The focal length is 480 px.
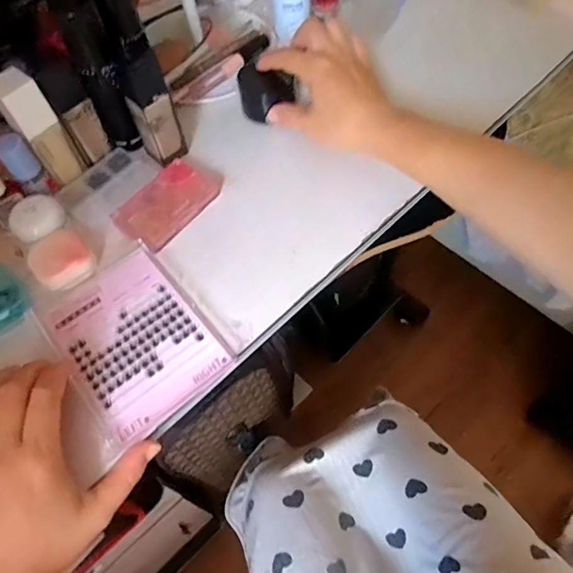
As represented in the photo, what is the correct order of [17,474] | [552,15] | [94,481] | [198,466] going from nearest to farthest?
[17,474], [94,481], [198,466], [552,15]

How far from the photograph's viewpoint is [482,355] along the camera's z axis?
3.781 ft

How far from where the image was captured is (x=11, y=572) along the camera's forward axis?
0.266m

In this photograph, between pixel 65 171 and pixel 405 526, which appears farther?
pixel 405 526

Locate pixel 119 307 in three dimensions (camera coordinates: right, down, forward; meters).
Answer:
(-0.136, 0.017, 0.388)

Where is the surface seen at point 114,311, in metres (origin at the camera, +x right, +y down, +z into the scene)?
(-0.139, 0.020, 0.387)

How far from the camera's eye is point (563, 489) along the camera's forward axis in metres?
1.067

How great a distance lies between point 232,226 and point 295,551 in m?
0.363

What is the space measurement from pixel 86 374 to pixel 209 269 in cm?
12.7

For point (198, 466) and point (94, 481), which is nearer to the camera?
point (94, 481)

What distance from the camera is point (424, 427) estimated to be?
64.3 centimetres

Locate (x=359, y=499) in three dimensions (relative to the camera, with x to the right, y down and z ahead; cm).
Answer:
(9.1, 26.6, 59.3)

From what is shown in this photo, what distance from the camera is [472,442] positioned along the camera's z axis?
1.182 metres

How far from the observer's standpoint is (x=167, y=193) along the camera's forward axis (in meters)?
0.434

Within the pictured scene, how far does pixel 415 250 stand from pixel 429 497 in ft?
2.309

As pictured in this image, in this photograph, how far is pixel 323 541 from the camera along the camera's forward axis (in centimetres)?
53.6

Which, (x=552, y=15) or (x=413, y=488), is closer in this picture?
(x=413, y=488)

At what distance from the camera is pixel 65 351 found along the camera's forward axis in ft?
1.205

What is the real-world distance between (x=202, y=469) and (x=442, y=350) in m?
0.730

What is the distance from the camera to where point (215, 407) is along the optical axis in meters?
0.591

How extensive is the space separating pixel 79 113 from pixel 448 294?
0.952 metres

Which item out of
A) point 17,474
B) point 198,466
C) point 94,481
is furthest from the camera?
point 198,466

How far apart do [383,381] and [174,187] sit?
96.3 cm
